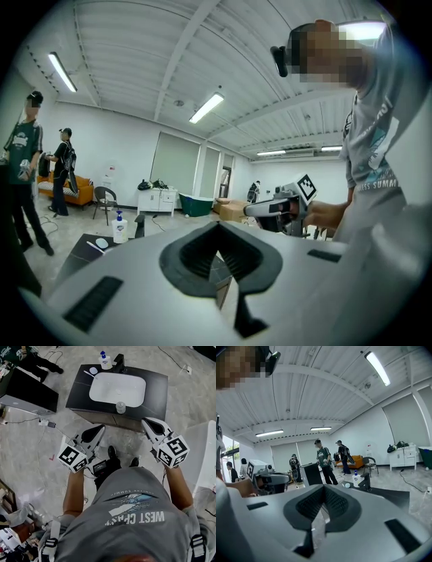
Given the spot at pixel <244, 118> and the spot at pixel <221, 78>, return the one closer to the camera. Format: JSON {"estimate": "spot at pixel <221, 78>"}
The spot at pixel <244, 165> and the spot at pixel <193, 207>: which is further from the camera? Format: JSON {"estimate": "spot at pixel <244, 165>"}
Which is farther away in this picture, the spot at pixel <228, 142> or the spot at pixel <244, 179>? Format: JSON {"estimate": "spot at pixel <244, 179>"}
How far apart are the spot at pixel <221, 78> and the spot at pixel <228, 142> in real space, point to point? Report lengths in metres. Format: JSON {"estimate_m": 2.7}
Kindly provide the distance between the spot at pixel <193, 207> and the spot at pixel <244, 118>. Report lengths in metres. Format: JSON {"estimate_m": 2.7}
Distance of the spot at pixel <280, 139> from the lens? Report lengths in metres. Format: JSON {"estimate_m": 2.9}
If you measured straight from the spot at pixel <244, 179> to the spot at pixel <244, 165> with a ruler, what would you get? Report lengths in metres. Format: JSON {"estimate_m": 0.7}
